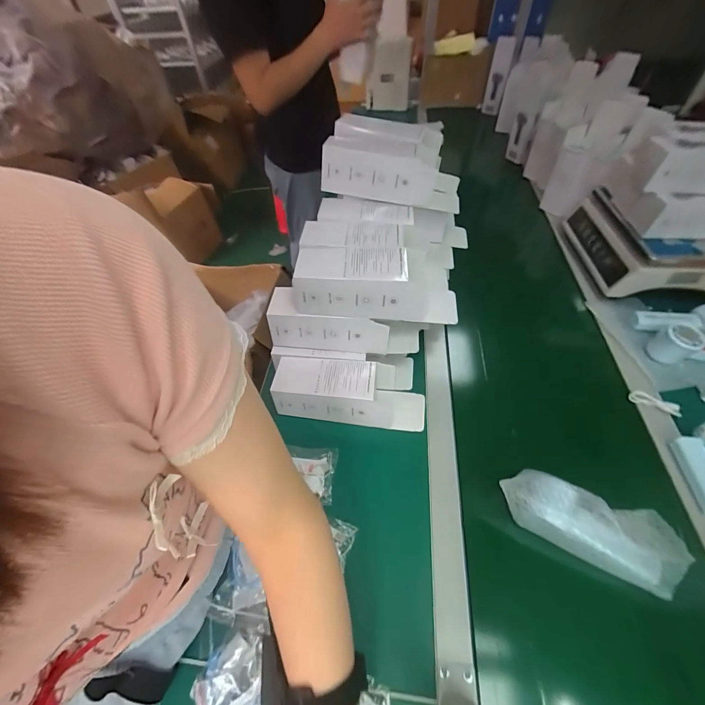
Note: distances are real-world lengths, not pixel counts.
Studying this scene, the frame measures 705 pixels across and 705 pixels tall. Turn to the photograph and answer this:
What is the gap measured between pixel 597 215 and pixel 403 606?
93.6 cm

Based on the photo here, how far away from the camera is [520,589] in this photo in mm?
555

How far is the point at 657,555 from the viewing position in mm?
369

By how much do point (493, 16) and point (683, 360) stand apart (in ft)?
5.805

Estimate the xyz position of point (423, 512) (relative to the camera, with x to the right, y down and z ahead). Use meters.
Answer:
(0.103, 0.233, 0.476)

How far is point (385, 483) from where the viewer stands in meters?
0.504

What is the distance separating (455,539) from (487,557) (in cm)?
22.8

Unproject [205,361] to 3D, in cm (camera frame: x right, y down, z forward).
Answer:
(-7.1, 0.4, 15.7)

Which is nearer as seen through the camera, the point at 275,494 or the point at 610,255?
the point at 275,494

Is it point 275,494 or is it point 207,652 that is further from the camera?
point 207,652

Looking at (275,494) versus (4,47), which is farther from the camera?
(4,47)

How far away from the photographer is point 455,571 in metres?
0.429

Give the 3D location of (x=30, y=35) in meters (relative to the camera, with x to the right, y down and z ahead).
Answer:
(-1.246, -1.227, 1.266)

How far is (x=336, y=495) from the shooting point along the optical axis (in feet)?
1.644

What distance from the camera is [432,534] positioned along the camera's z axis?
0.456 meters

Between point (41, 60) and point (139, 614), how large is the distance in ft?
7.412

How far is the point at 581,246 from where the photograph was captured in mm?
796

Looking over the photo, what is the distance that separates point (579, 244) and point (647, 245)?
167 millimetres

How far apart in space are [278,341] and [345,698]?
43.3 centimetres

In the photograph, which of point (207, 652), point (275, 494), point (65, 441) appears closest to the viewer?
point (65, 441)

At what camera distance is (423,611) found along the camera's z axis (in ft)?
1.375

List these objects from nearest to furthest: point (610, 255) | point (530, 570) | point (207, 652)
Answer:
1. point (207, 652)
2. point (530, 570)
3. point (610, 255)

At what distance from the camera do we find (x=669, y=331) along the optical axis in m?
0.570
